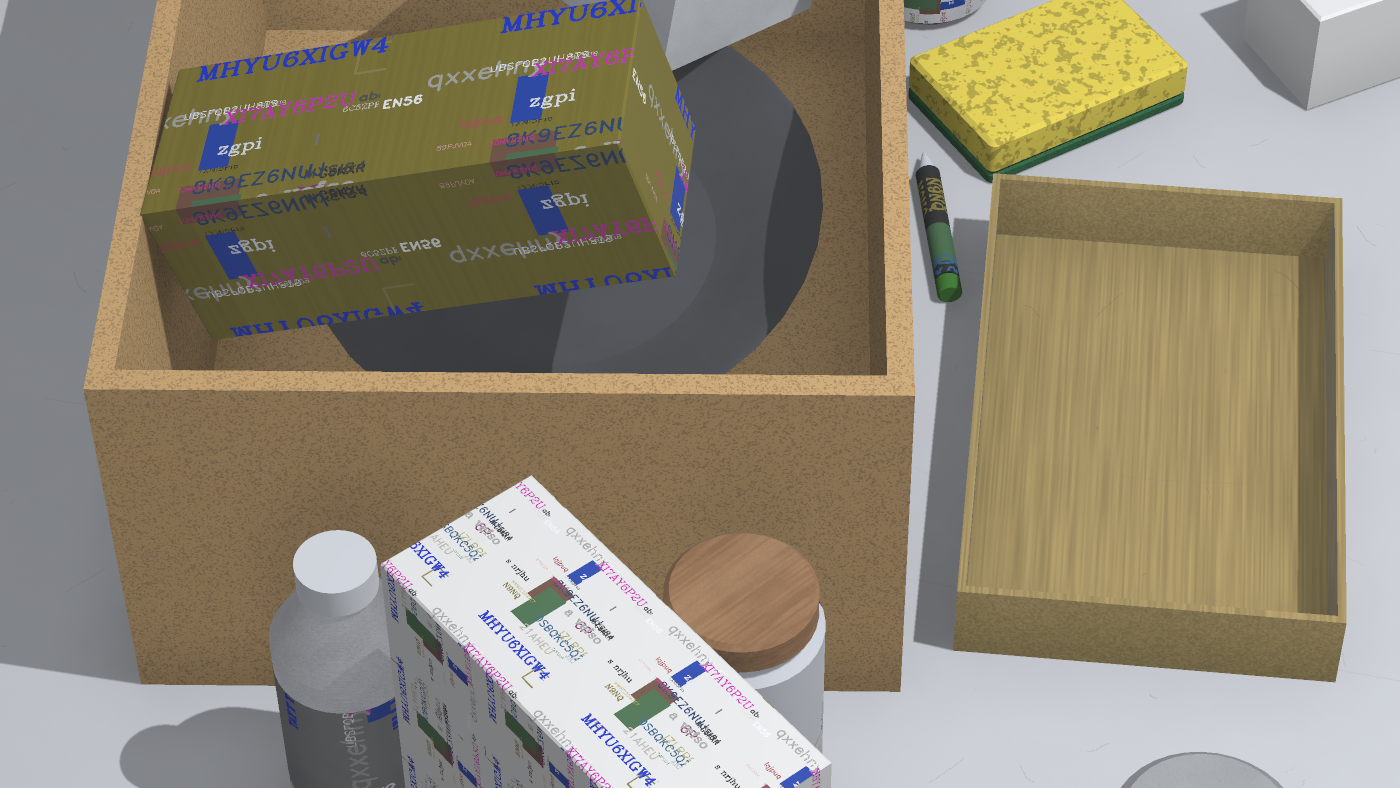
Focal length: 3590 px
The distance between the lens and the box at pixel (423, 170) is 1.33 metres.
In camera coordinates, the bottle at pixel (336, 669) has a depth of 1.30 metres.
The actual distance between the surface at (1262, 593) and the pen at pixel (938, 231) is close to 0.24 metres.
The tray at pixel (1158, 430) has a depth from the camera of 1.50 metres.
